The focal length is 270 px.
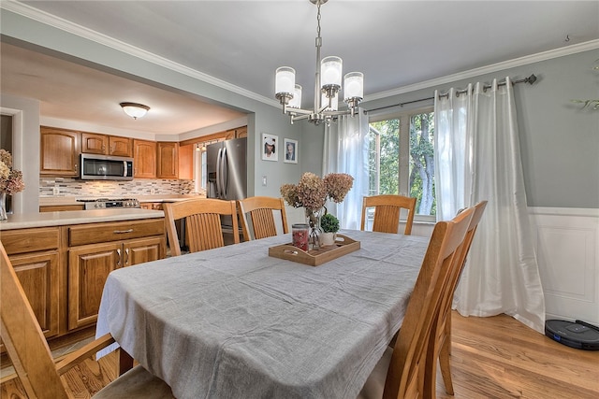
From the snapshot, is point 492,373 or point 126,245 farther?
point 126,245

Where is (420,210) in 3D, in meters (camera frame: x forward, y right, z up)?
(3.03, 1.35, -0.13)

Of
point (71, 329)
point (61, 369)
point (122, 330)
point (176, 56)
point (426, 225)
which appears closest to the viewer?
point (61, 369)

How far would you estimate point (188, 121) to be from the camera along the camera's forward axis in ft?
14.4

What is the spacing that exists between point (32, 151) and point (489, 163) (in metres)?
4.97

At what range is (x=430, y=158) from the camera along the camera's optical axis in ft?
9.65

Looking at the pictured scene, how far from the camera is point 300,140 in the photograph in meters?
3.88

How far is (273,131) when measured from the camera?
3.50 m

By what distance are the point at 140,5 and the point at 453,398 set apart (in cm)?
293

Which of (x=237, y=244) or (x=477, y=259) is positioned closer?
(x=237, y=244)

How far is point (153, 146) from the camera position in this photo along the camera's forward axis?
17.6 feet

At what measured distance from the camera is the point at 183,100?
3342 millimetres

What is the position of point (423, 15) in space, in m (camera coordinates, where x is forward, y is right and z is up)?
(1.79, 0.82, 1.22)

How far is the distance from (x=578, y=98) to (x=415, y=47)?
4.56 feet

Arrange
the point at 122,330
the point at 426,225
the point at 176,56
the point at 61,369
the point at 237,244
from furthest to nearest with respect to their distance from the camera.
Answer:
1. the point at 426,225
2. the point at 176,56
3. the point at 237,244
4. the point at 122,330
5. the point at 61,369

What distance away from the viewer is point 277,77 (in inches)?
62.7

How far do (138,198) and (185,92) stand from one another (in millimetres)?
3519

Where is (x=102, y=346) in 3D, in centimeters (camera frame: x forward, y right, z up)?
(86, -62, -47)

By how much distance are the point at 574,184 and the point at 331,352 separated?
9.10 feet

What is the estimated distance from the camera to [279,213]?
11.5 ft

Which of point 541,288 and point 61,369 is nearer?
point 61,369

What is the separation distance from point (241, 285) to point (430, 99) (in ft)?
9.27

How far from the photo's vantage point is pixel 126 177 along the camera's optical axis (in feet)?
16.1
